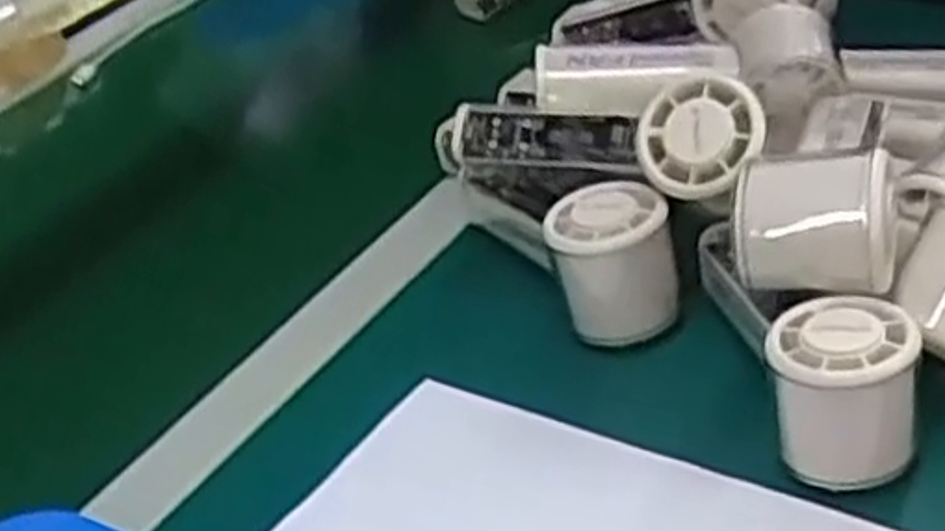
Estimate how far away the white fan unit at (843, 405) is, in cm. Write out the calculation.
Endpoints: (846, 295), (846, 492)
Actual size ≈ 7.6 cm
Apparent size = 492 - 295 = 197 px
Focal length ≈ 1240 px
Depth = focal length × actual size / apparent size = 1240 × 7.6 / 197 = 47.8 cm
